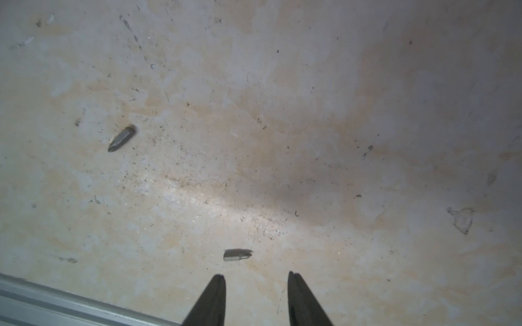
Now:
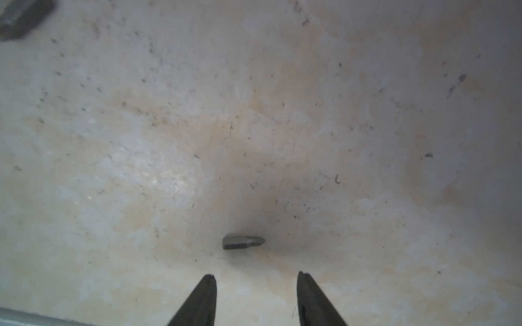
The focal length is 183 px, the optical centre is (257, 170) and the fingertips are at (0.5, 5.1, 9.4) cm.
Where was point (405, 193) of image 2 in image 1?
[347, 221]
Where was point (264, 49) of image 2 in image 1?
[242, 142]
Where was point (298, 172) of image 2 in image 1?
[270, 209]
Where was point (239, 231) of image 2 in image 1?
[235, 248]
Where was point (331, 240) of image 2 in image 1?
[298, 255]
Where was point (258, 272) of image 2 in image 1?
[249, 277]
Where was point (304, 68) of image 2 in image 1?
[266, 150]
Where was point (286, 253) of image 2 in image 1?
[267, 264]
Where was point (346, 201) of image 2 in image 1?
[305, 228]
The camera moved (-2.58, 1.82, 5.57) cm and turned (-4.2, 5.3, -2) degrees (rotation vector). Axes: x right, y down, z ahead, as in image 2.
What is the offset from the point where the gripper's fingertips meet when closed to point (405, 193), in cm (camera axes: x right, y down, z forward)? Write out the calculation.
In image 1: (347, 221)
Lens distortion: small
Without the rotation = (347, 221) rotated by (4.2, -5.3, 2) degrees = (324, 208)
Shift in x = 324 − 405 = -81 px
Pixels from centre = 324 − 257 = 67 px
Depth = (focal length × move right − pixels from centre × move ahead) ÷ shift = (183 × (-2.58) − 67 × 5.57) ÷ (-81) = (-472.14 − 373.19) ÷ (-81) = -845.33 ÷ (-81) = 10.4 cm
Right of the camera = (x − centre x) × depth ÷ focal length = (405 − 257) × 10.4 ÷ 183 = 8.4 cm
Down from the camera = (y − centre y) × depth ÷ focal length = (193 − 170) × 10.4 ÷ 183 = 1.3 cm
Offset = (right, down, depth) − fingertips = (8.4, 1.3, 10.4) − (0.5, 5.1, 9.4) = (7.9, -3.8, 1.0) cm
Between the fingers? no
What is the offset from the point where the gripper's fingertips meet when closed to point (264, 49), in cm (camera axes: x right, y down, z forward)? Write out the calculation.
In image 1: (242, 142)
Lens distortion: small
Without the rotation = (242, 142) rotated by (4.2, -5.3, 2) degrees = (226, 127)
Shift in y = 127 − 49 = 78 px
Pixels from centre = 127 − 170 = -43 px
Depth = (focal length × move down − pixels from centre × move ahead) ÷ shift = (183 × 1.82 − (-43) × 5.57) ÷ 78 = (333.06 − (-239.51)) ÷ 78 = 572.57 ÷ 78 = 7.3 cm
Right of the camera ≈ 0.3 cm
Down from the camera ≈ -4.5 cm
Offset = (right, down, depth) − fingertips = (0.3, -4.5, 7.3) − (0.5, 5.1, 9.4) = (-0.2, -9.6, -2.1) cm
Between the fingers? no
